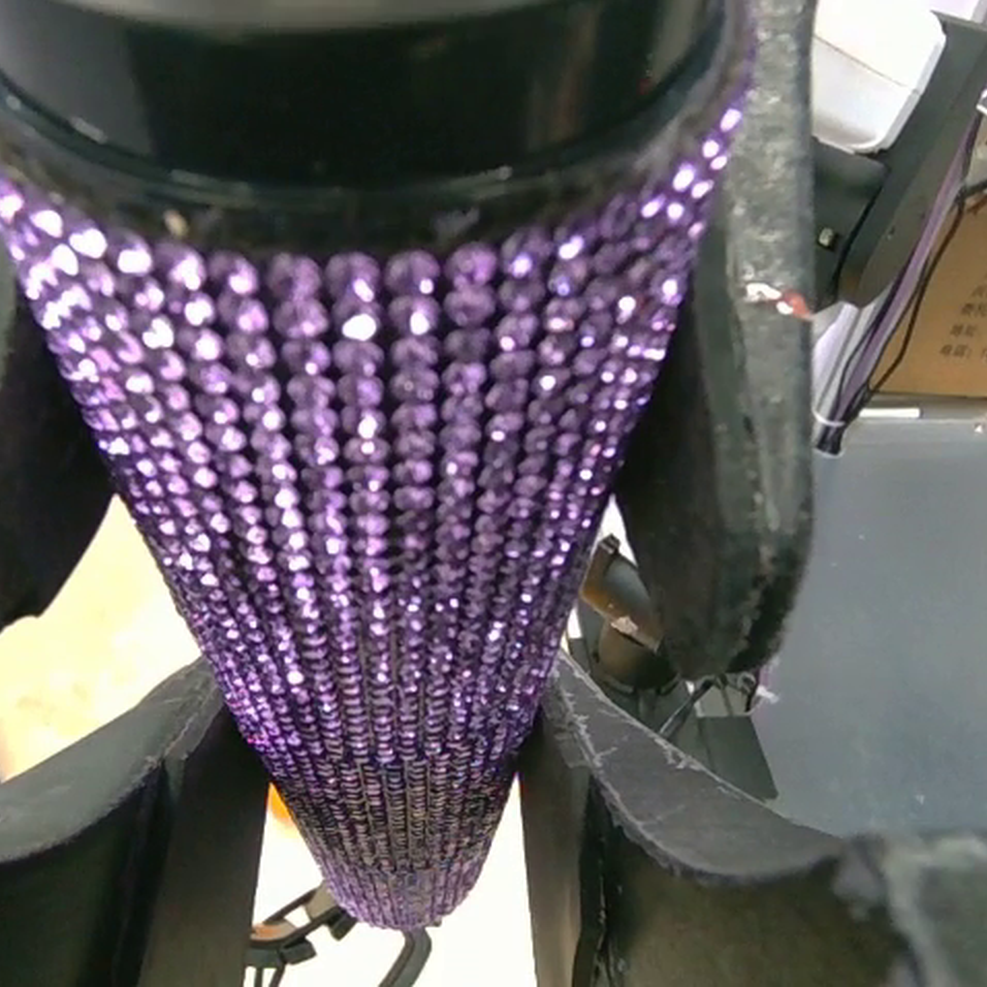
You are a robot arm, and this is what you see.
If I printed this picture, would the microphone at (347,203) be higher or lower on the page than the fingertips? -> higher
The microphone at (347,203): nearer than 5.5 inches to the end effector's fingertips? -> yes
